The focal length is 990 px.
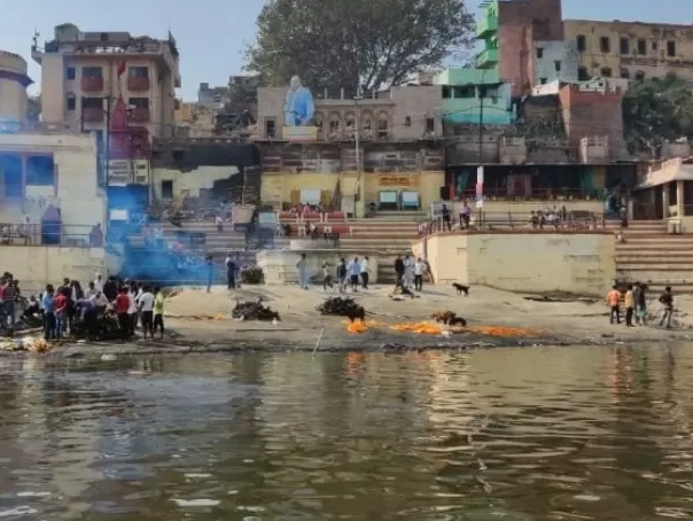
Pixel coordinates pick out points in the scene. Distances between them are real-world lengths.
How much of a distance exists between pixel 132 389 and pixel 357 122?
42741 millimetres

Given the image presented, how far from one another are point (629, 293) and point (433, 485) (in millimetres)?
21682

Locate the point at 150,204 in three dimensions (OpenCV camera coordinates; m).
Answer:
(-10.39, -2.96, 51.85)

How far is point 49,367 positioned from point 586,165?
42270 millimetres

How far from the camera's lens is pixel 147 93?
197 feet

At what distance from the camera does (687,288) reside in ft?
115

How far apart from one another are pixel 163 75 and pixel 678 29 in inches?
1595

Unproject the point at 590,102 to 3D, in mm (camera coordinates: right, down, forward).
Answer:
(14470, -9398, 59560)

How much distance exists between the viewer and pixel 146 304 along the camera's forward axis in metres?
23.0

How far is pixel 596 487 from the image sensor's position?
7444 millimetres

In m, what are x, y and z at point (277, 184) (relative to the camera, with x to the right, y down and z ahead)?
(-3.87, -4.24, 54.59)

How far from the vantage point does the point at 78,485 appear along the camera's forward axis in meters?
7.40

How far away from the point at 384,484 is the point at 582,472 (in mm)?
1692

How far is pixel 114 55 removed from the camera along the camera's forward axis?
197ft

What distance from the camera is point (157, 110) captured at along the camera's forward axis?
60809 millimetres

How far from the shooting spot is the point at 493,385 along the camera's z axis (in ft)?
49.4

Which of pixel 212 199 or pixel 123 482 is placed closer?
pixel 123 482

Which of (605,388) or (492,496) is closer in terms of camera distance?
(492,496)

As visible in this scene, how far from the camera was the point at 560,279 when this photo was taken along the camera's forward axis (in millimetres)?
35613

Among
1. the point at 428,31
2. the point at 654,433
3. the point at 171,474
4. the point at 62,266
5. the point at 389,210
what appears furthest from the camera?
the point at 428,31

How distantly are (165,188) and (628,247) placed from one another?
26948mm

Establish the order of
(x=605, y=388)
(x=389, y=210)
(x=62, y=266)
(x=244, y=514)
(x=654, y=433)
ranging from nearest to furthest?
(x=244, y=514), (x=654, y=433), (x=605, y=388), (x=62, y=266), (x=389, y=210)
